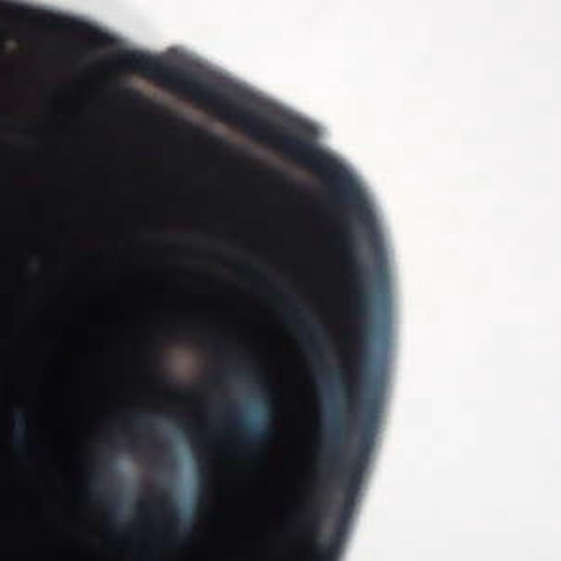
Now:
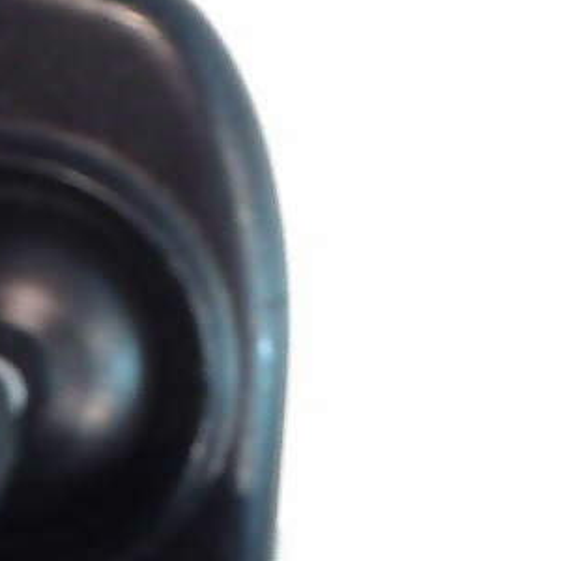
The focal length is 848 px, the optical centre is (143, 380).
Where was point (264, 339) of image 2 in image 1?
moved
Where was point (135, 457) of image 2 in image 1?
moved
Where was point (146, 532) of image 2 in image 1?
moved
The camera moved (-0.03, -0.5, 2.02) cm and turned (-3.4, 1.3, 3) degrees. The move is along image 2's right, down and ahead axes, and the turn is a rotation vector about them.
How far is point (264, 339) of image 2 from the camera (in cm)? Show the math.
In image 1: it moved, so can't triangulate
Depth ≈ 6.5 cm
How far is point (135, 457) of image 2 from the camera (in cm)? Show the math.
In image 1: it moved, so can't triangulate
Depth ≈ 6.7 cm
